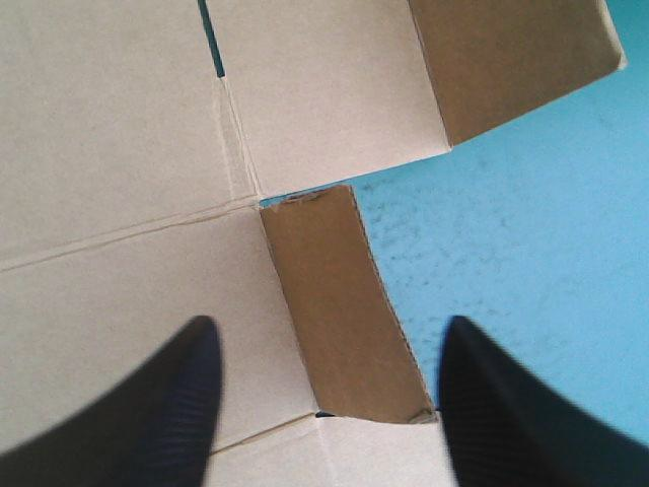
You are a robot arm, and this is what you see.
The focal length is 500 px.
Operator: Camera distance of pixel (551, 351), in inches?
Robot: 10.4
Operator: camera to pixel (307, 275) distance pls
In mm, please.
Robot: 201
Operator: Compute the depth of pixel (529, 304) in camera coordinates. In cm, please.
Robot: 26.4
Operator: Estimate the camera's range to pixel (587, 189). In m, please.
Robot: 0.280
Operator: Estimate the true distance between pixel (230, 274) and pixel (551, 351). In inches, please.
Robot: 6.7
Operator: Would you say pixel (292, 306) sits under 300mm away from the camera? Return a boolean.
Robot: True
